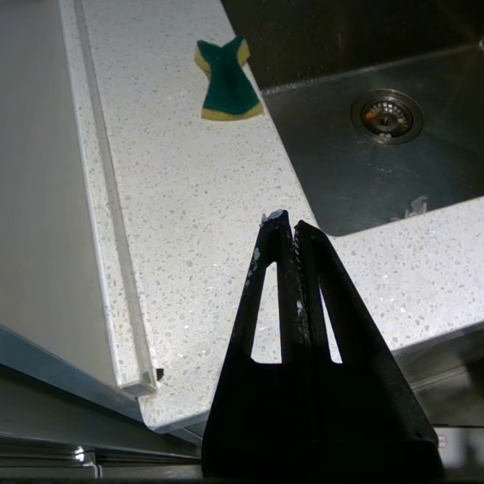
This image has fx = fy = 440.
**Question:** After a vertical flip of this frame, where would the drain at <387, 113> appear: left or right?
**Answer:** Right

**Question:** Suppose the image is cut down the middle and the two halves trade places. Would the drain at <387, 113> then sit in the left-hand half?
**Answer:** Yes

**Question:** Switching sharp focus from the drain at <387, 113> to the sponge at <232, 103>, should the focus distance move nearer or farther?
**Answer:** Nearer

